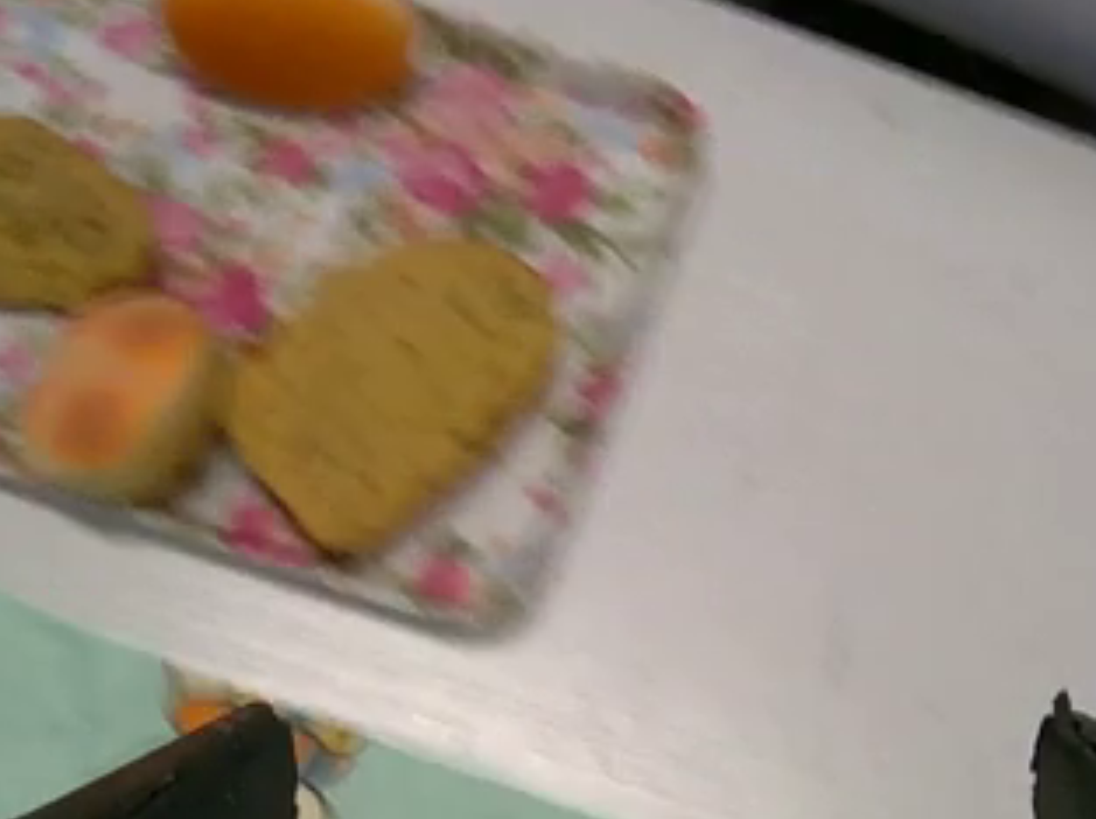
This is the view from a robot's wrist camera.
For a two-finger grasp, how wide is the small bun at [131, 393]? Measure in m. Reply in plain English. roughly 0.050 m
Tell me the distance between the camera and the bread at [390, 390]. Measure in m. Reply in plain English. It's roughly 0.431 m from the lens.
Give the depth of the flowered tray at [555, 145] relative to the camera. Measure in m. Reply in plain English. Roughly 0.487 m from the viewpoint.
